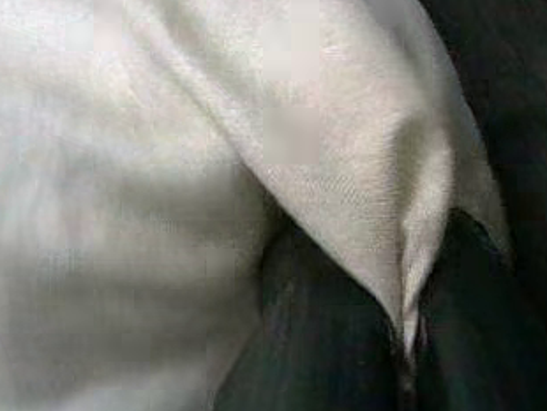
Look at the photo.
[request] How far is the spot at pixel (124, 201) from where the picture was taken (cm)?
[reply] 8.4 centimetres
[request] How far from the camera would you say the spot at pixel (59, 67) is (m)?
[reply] 0.092 metres
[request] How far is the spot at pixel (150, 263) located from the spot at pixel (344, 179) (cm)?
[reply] 2.6 centimetres
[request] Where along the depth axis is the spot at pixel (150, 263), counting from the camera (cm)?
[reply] 8.4 centimetres
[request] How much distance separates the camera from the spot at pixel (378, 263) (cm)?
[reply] 7.1 centimetres
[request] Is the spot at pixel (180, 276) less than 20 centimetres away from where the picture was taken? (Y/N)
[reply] Y
